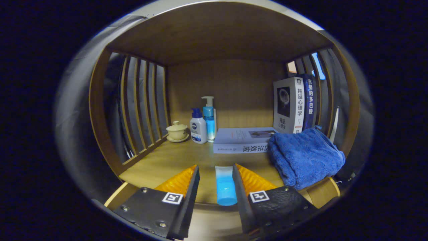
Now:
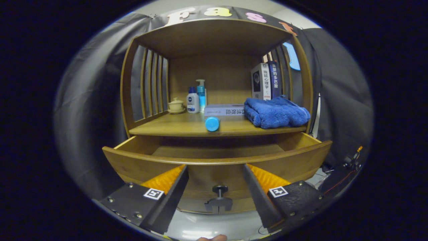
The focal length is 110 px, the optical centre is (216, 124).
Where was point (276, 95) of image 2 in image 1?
[309, 125]
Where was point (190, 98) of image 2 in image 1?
[194, 125]
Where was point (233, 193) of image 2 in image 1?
out of view
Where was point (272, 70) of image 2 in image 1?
[307, 89]
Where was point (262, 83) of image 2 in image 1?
[294, 108]
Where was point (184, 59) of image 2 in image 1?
[186, 66]
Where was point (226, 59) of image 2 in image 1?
[241, 66]
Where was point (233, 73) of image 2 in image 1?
[251, 86]
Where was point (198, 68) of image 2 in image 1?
[204, 78]
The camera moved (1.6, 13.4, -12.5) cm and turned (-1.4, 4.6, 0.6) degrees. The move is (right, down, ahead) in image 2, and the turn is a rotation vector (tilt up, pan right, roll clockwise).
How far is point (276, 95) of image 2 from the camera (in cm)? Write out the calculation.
Match in image 1: (309, 125)
Lens distortion: too large to triangulate
Estimated depth ≈ 40.2 cm
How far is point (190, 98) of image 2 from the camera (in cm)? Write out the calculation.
Match in image 1: (194, 125)
Lens distortion: too large to triangulate
Estimated depth ≈ 48.8 cm
